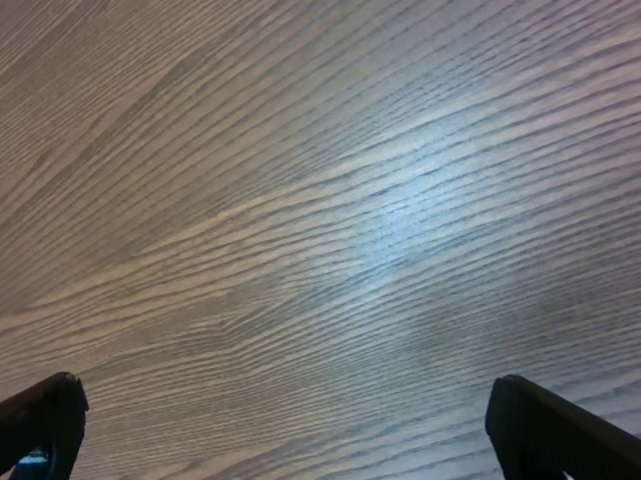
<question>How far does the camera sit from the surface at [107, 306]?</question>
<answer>13.4 inches</answer>
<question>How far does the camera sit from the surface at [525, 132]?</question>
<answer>9.5 inches</answer>
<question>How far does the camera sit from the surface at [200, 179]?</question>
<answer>12.2 inches</answer>
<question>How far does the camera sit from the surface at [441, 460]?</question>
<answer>10.2 inches</answer>
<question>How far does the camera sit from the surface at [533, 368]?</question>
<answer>9.6 inches</answer>
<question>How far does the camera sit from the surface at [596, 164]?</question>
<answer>9.1 inches</answer>
